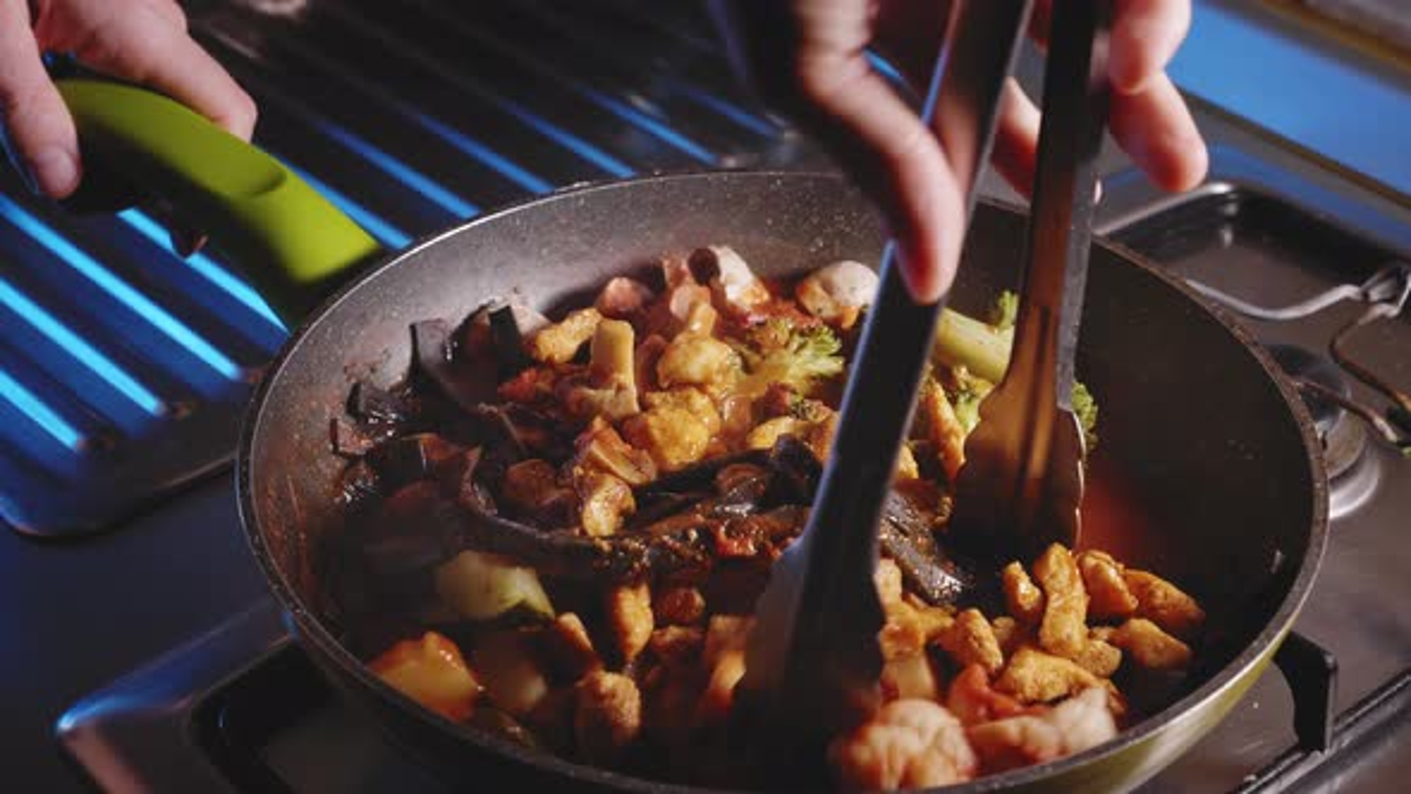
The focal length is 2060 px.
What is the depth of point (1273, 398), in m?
0.495
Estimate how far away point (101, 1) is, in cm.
60.6
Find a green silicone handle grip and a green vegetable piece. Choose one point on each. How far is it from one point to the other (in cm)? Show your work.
Green silicone handle grip: pixel (221, 190), depth ≈ 53.5 cm
Green vegetable piece: pixel (491, 587), depth ≈ 48.6 cm
Offset across the image ≈ 12.4 cm
Depth offset = 53.5 - 48.6 = 4.9 cm
Distance = sqrt(offset across the image^2 + depth offset^2) = sqrt(12.4^2 + 4.9^2) = 13.3 cm
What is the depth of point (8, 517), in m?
0.559
